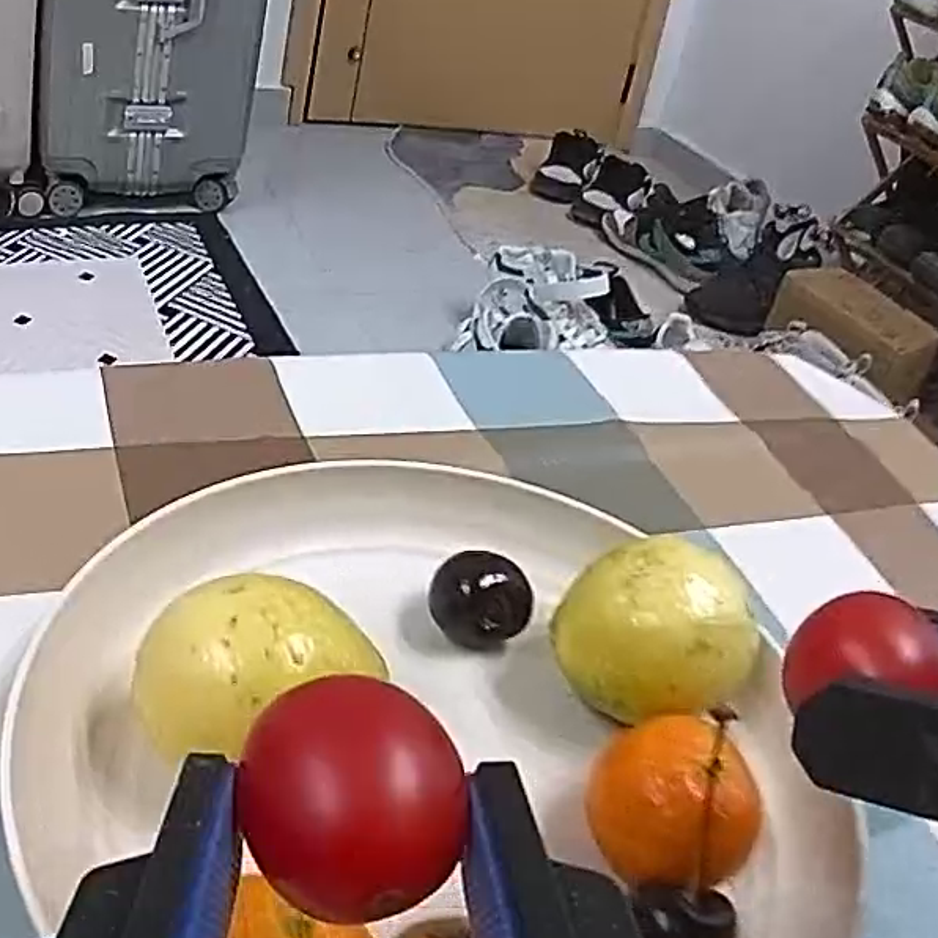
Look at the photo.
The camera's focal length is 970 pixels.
Relative to the red tomato near (345,781), the cream round plate near (362,532) in camera depth is farther.
The way the cream round plate near (362,532) must go, vertically in the frame, to land at the red tomato near (345,781) is down.
